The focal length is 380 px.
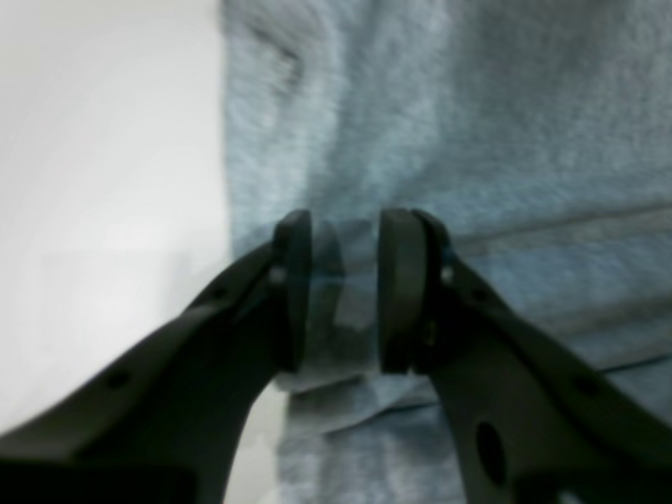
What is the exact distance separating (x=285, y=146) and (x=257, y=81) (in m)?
0.023

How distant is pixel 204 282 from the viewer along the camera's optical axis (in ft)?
0.463

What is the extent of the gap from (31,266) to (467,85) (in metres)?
0.162

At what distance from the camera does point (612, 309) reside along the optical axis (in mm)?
135

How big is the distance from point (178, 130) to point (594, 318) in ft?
0.537

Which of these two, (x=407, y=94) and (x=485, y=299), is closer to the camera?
(x=485, y=299)

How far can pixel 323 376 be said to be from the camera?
0.134 m

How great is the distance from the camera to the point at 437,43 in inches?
4.72

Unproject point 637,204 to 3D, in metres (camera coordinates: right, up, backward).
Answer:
(0.117, 0.019, -0.139)

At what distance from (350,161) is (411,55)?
38 millimetres

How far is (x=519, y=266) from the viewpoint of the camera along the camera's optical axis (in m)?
0.135

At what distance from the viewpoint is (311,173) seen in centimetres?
12.2

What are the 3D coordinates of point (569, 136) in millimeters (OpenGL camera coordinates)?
(84, 42, -132)

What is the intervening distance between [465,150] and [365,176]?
3.6 centimetres

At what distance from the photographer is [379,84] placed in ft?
0.394

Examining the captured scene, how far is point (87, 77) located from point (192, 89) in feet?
0.109

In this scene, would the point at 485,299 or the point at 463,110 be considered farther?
the point at 463,110

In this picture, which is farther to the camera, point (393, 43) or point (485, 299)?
point (393, 43)

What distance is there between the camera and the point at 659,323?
140mm

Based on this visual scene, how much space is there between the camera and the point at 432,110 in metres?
0.124

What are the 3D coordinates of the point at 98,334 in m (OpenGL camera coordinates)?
(-0.086, -0.030, -0.143)
